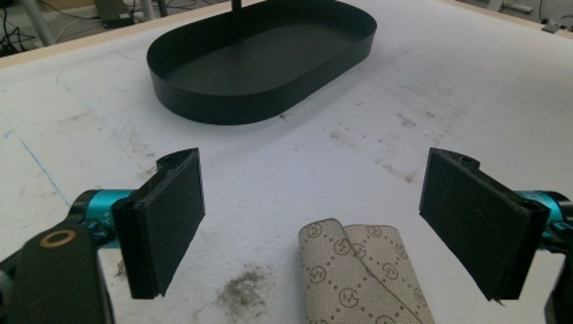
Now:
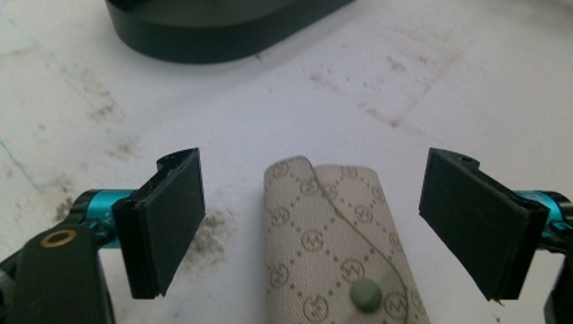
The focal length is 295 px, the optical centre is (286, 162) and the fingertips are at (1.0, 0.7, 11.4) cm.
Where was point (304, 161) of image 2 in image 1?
[335, 222]
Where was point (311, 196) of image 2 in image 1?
[344, 256]
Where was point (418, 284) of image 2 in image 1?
out of view
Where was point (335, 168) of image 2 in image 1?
[362, 227]
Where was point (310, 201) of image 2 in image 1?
[343, 261]
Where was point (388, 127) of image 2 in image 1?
[403, 182]
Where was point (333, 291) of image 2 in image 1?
out of view
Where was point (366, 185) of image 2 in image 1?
[390, 243]
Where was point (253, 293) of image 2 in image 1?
out of view
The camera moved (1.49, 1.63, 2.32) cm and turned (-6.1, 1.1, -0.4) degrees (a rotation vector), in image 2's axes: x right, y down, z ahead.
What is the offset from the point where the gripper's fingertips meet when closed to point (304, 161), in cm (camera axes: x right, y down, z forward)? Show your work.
In image 1: (335, 222)
Lens distortion: small
Without the rotation = (335, 222) rotated by (6.1, -1.1, 0.4) degrees = (328, 190)
Disparity in y = 190 - 161 = 29 px
Pixels from centre = 190 - 162 = 28 px
Depth = (focal length * move down - pixels from centre * move ahead) / disparity = (295 * 1.63 - 28 * 2.32) / 29 = (480.85 - 64.96) / 29 = 415.89 / 29 = 14.3 cm
Right of the camera = (x - centre x) * depth / focal length = (304 - 286) * 14.3 / 295 = 0.9 cm
Down from the camera = (y - centre y) * depth / focal length = (161 - 162) * 14.3 / 295 = 0.0 cm
From the fingertips = (right, down, depth) - fingertips = (0.9, 0.0, 14.3) - (1.0, 0.7, 11.4) = (-0.1, -0.7, 2.9) cm
If I closed now, would that point be between the fingertips? no
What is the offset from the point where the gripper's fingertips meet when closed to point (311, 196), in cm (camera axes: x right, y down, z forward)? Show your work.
In image 1: (344, 256)
Lens distortion: small
Without the rotation = (344, 256) rotated by (6.1, -1.1, 0.4) degrees = (336, 223)
Disparity in y = 223 - 196 = 27 px
Pixels from centre = 223 - 162 = 61 px
Depth = (focal length * move down - pixels from centre * move ahead) / disparity = (295 * 1.63 - 61 * 2.32) / 27 = (480.85 - 141.52) / 27 = 339.33 / 27 = 12.6 cm
Right of the camera = (x - centre x) * depth / focal length = (311 - 286) * 12.6 / 295 = 1.1 cm
Down from the camera = (y - centre y) * depth / focal length = (196 - 162) * 12.6 / 295 = 1.5 cm
From the fingertips = (right, down, depth) - fingertips = (1.1, 1.5, 12.6) - (1.0, 0.7, 11.4) = (0.1, 0.8, 1.2) cm
If I closed now, would that point be between the fingertips? maybe
